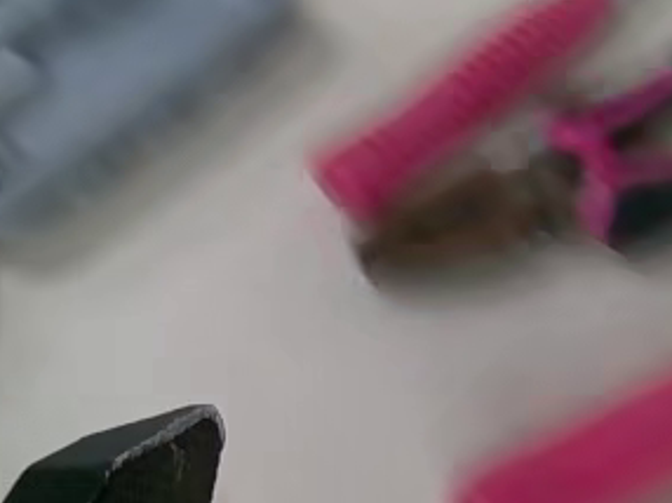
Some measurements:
Prompt: closer to camera: pixel x=457, y=269 or pixel x=238, y=88?
Response: The nearer one is pixel x=457, y=269.

Prompt: How far apart, point to point, are pixel x=457, y=269 and pixel x=92, y=219?
Response: Around 4.1 inches, point to point.

Prompt: distance camera pixel x=92, y=219
Response: Looks like 10.5 inches.

Prompt: Compared with pixel x=365, y=118, is pixel x=496, y=473 farther from the camera? Return a boolean.
Response: False

Prompt: Pixel x=238, y=88 from pixel x=365, y=118, distance?
Response: Close to 1.6 inches.

Prompt: Report the depth value at pixel x=370, y=78.
Response: It's roughly 10.8 inches from the lens.

Prompt: What is the distance between pixel x=370, y=78 and pixel x=74, y=78, measured point to point?
Response: Looks like 3.6 inches.

Prompt: How far is pixel x=74, y=78 from where the picture was taken?
Response: 11.8 inches.

